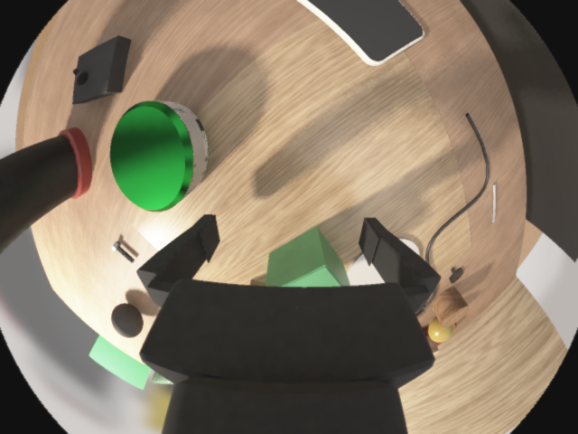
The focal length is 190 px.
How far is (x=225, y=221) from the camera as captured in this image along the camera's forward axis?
0.544 feet

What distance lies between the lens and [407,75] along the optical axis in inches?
4.11

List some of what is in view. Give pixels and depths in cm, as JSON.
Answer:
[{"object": "bolt", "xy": [123, 251], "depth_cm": 18.0}, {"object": "cube", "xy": [306, 263], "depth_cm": 13.5}, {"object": "cylinder", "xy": [450, 306], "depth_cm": 20.2}, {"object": "key", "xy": [455, 275], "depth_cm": 20.8}, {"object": "ball", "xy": [126, 320], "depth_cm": 20.7}, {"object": "can", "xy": [158, 154], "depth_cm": 10.3}]

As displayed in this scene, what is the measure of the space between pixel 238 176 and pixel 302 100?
76 mm

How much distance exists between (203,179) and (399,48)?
0.629 ft

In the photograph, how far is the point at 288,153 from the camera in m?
0.139

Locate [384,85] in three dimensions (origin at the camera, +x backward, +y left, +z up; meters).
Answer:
(-0.111, -0.073, 0.101)

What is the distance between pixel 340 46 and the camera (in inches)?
3.88

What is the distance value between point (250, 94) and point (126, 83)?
0.416 ft

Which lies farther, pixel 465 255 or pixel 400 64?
pixel 465 255

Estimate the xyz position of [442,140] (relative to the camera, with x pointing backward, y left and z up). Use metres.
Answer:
(-0.127, -0.140, 0.070)

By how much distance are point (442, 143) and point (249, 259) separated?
0.219 m

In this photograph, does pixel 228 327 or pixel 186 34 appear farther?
pixel 186 34

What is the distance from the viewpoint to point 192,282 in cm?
6.1

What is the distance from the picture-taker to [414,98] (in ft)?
0.371

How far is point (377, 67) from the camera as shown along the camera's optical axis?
0.342ft

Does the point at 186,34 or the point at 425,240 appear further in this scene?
the point at 425,240

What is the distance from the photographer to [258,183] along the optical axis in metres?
0.150
